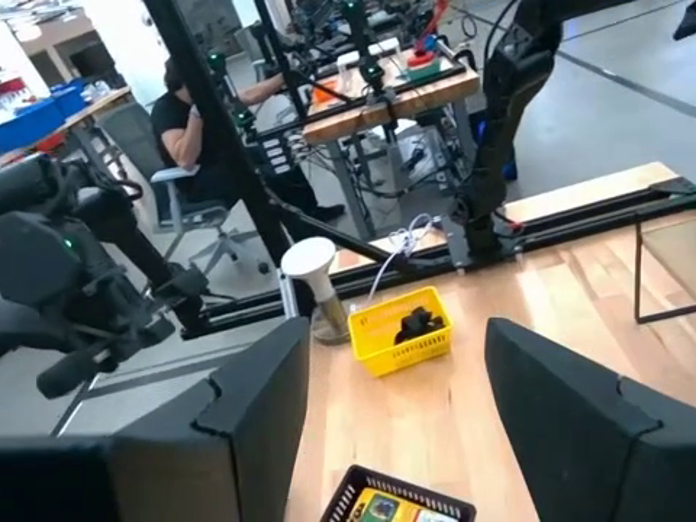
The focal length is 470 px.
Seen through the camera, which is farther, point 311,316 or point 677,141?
point 677,141

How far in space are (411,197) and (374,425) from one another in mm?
2230

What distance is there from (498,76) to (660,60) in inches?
152.64

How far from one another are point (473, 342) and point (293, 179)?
5.768 ft

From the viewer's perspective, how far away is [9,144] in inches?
145.29

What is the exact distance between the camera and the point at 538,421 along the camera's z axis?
3.18 inches

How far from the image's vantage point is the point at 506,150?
0.71 m

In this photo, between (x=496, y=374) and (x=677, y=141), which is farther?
(x=677, y=141)

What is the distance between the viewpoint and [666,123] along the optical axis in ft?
9.03

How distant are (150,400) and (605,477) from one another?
247.3 cm

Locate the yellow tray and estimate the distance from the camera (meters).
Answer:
(402, 326), 0.764 meters

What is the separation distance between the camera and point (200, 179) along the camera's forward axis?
96.37 inches

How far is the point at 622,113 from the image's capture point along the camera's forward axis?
303.9cm

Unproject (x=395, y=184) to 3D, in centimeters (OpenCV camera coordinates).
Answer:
(29.7, -47.7, 294.4)

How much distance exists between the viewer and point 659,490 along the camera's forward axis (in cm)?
5.4

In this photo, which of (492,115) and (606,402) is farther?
(492,115)

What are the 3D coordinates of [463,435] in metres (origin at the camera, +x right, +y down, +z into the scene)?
(0.148, 0.223, 0.598)

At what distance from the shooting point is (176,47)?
68.1cm
